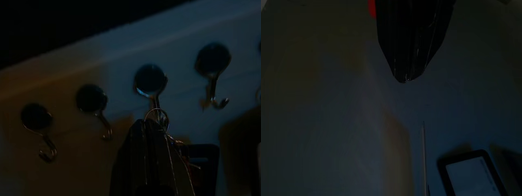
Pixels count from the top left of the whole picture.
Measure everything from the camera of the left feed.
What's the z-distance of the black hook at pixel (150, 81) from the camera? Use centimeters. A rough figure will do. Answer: Approx. 12 centimeters.
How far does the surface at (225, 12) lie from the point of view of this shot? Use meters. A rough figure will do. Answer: Approx. 0.11 meters.
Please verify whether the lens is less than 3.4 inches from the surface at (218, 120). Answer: No.
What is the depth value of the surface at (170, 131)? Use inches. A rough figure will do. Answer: Approx. 6 inches.
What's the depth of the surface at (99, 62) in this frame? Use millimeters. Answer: Approx. 115 millimeters.
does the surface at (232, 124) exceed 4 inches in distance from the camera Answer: Yes.
